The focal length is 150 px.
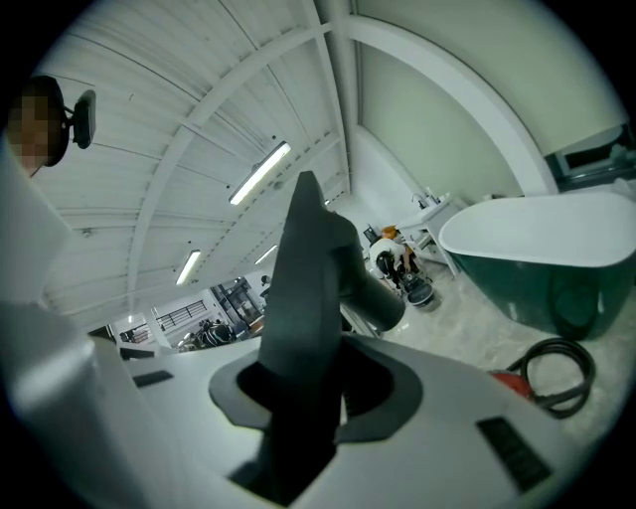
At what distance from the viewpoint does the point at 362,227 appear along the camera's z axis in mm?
5214

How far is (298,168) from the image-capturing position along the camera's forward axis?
2571 mm

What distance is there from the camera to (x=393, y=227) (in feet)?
11.264

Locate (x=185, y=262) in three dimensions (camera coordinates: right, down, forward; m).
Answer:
(-2.542, 0.122, 2.301)

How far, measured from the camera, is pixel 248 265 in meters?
5.031

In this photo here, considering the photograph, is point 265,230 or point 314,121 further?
point 265,230

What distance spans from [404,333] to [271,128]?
2.914 m

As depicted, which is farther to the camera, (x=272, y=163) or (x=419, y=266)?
(x=419, y=266)

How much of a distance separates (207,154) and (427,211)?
2.687 metres

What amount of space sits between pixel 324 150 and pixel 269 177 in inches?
44.74

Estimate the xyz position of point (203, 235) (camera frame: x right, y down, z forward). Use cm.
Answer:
(-231.4, -42.9, 255.4)

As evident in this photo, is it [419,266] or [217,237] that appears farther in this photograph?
[217,237]

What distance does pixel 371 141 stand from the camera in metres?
2.051

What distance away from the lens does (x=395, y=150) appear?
185.3 cm

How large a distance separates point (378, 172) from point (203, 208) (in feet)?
10.378

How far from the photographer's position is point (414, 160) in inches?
64.15

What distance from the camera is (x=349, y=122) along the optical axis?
6.685 feet

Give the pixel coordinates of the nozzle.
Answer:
(308, 288)
